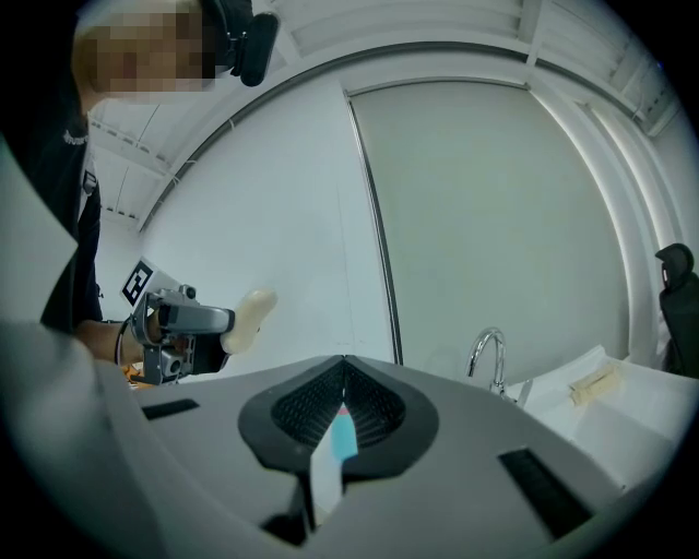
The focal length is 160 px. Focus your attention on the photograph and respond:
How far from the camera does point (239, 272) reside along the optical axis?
63.3cm

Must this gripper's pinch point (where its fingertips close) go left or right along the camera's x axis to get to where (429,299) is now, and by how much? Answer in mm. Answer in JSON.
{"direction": "right", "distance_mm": 309}

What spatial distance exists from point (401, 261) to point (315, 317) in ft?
1.262

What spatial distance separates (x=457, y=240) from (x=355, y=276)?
43.3 centimetres

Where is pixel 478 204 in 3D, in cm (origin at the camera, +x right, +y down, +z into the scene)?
(53.5, -30.0, 54.8)

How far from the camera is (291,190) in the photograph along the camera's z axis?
0.602m

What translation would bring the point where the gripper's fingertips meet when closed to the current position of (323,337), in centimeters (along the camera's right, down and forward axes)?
(-7.2, 13.5, 38.2)

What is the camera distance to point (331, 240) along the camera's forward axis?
0.519 meters

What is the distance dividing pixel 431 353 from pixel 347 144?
2.884 ft

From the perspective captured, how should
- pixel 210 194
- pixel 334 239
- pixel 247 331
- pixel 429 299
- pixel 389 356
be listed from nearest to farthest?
pixel 247 331 < pixel 389 356 < pixel 334 239 < pixel 429 299 < pixel 210 194

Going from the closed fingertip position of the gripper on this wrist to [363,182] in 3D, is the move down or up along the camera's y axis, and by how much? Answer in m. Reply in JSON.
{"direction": "up", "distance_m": 0.371}

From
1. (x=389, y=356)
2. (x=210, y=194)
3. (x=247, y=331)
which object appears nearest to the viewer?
(x=247, y=331)

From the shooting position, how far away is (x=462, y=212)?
56.9 cm

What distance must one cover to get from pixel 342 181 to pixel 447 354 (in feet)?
2.444

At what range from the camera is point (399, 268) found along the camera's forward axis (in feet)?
2.069

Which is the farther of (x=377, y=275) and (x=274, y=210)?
(x=274, y=210)

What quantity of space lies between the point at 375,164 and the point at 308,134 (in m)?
0.351

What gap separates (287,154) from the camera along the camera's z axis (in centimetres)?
64.6

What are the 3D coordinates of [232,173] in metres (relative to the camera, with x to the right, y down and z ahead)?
(-0.715, -0.635, 0.782)

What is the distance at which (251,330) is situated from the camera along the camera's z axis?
0.171 metres

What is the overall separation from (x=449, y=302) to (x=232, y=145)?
5.457 feet

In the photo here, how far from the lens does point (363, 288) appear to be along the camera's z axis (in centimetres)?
47.0

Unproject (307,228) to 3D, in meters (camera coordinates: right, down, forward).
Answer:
(-0.146, -0.168, 0.552)

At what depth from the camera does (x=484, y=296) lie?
51.9 cm

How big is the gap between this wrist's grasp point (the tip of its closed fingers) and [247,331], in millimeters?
126

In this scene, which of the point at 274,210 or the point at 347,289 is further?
the point at 274,210

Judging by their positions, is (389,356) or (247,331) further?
(389,356)
